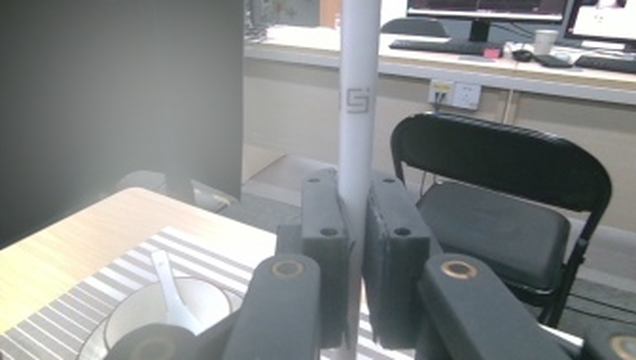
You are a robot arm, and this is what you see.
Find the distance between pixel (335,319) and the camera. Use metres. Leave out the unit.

0.08

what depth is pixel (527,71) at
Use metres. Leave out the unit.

1.32

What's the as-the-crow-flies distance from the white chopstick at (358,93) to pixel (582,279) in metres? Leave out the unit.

1.84

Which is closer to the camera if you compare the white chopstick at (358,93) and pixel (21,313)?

white chopstick at (358,93)

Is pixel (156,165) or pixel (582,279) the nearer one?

pixel (582,279)

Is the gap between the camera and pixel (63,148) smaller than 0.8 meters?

no

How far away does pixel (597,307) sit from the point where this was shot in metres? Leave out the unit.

1.44

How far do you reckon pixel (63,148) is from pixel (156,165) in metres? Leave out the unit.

0.48

